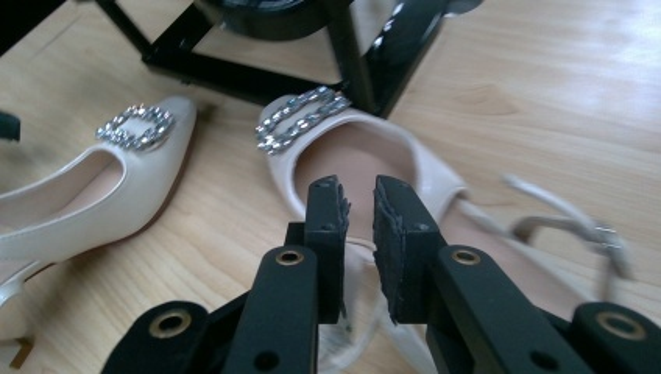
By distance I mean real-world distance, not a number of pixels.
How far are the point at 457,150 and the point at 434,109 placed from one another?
0.118 feet

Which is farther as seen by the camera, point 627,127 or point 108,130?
point 108,130

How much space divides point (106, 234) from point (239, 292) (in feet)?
0.32

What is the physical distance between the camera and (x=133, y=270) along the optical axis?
0.23 metres

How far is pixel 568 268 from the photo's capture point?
16.2 cm

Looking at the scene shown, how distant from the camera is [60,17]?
481mm

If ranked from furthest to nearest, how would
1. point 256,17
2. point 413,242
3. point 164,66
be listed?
point 164,66 → point 256,17 → point 413,242

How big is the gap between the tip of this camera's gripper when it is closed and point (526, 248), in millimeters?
111

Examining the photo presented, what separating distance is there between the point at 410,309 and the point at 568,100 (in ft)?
0.65

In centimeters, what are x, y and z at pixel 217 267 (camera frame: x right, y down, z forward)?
(-7.1, 5.1, 21.5)

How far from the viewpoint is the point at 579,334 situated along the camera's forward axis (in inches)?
2.14

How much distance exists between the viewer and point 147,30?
1.285ft

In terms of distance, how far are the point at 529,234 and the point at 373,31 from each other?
19.9 centimetres

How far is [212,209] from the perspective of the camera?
0.24 meters

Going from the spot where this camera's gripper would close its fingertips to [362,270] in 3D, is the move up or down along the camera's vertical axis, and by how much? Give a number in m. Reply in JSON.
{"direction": "down", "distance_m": 0.040}

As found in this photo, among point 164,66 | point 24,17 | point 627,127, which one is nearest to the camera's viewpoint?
point 627,127

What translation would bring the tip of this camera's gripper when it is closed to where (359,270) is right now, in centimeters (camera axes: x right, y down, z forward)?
(0.8, 4.0, 7.6)

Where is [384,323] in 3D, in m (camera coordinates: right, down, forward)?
(0.028, 0.070, 0.172)

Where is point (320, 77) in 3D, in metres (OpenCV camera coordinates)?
(-0.008, -0.088, 0.272)

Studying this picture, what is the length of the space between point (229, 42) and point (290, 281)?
0.32 meters

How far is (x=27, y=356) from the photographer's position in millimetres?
222

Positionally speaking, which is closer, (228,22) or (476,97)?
(228,22)

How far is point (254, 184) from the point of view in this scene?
23.9 centimetres

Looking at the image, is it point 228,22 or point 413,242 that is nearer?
point 413,242

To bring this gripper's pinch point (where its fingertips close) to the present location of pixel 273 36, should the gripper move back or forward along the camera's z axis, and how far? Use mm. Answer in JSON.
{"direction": "forward", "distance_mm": 52}

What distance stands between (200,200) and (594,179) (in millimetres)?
244

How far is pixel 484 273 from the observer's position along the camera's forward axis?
0.06 metres
